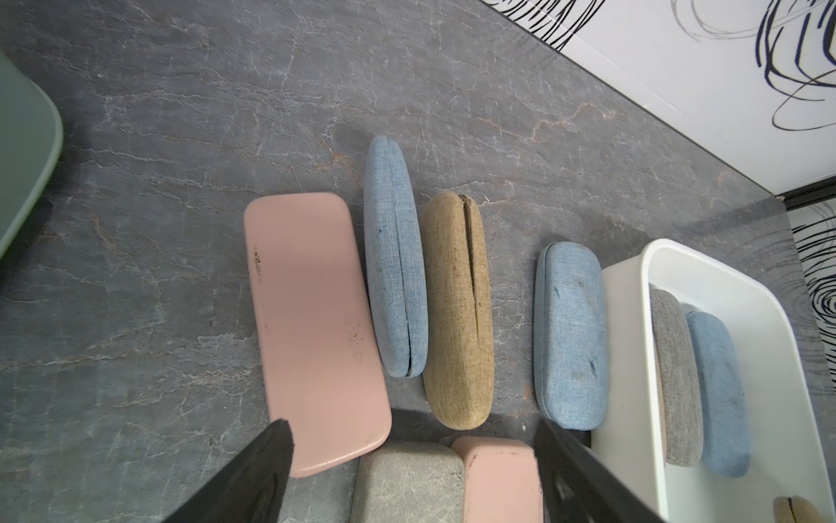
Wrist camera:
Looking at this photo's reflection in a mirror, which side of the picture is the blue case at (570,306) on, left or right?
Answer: left
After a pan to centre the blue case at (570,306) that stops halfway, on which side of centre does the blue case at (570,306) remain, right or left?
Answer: right
